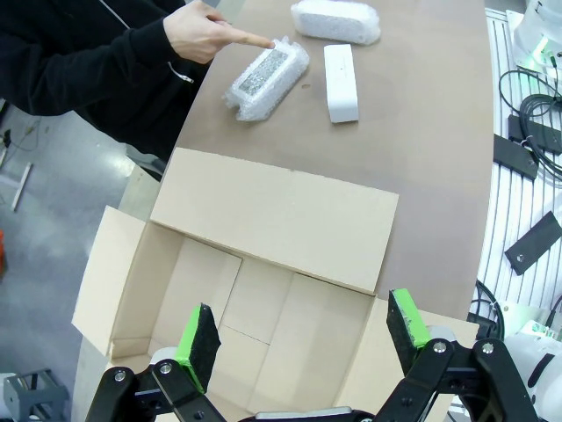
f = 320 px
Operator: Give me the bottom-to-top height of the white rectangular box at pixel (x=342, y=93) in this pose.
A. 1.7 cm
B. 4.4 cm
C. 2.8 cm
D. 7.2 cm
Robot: D
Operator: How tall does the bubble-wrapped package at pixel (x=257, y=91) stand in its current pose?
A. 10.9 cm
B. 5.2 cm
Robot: B
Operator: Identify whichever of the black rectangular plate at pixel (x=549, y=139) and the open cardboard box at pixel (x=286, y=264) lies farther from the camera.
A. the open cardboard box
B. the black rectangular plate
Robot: B
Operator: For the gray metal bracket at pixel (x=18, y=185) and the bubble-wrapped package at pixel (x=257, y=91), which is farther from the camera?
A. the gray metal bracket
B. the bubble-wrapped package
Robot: A
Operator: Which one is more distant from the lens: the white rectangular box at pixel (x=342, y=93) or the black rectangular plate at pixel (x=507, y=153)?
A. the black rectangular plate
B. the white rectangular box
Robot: A
